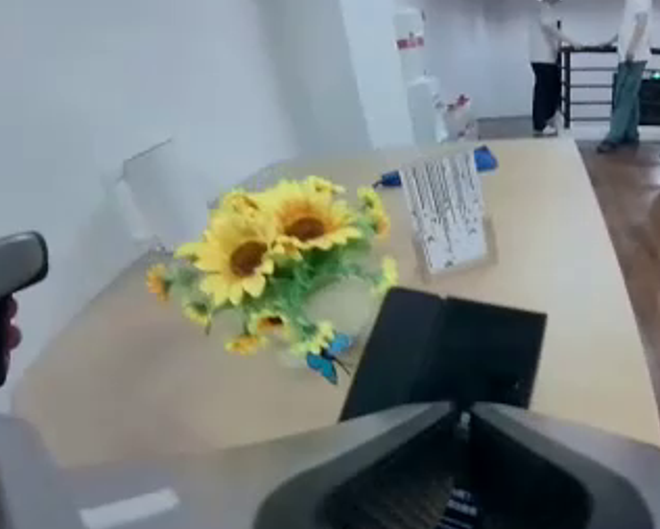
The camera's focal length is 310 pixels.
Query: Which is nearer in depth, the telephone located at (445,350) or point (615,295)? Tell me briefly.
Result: Pretty sure it's the telephone located at (445,350).
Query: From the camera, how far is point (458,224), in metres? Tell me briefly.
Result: I'd say 0.342 m.
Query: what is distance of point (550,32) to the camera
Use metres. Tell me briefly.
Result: 2.063 m.
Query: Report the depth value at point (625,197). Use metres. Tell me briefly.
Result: 1.364 m, roughly.
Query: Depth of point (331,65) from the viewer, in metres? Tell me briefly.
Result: Around 1.134 m.
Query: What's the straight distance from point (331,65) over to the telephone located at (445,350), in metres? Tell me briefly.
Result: They're about 1.251 m apart.
